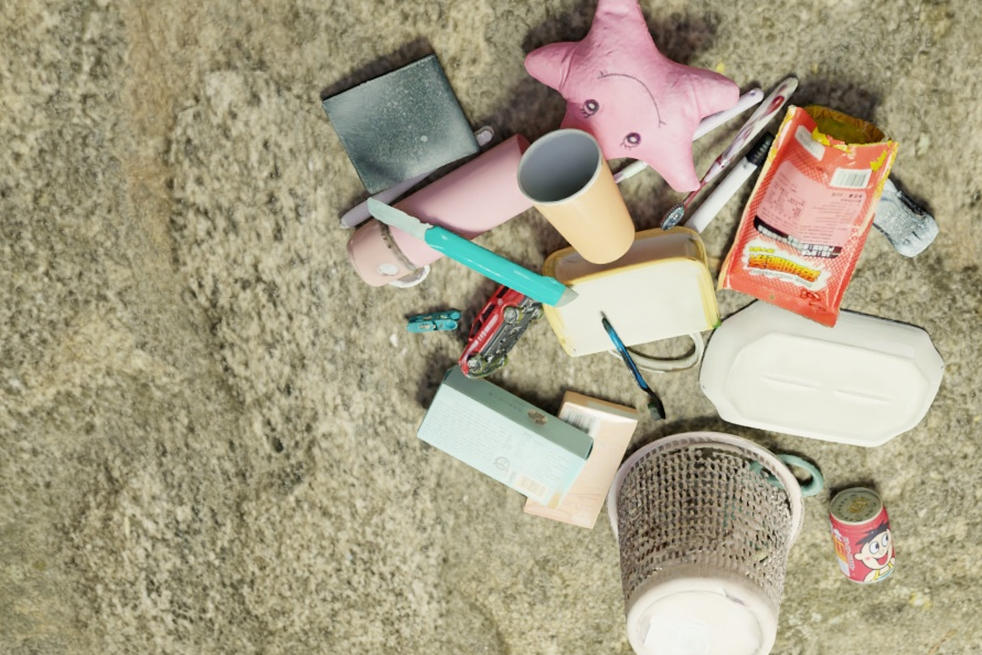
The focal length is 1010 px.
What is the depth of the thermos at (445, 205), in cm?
96.2
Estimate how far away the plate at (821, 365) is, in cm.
108.5
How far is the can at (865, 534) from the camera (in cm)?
117.0
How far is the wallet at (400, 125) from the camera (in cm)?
92.8
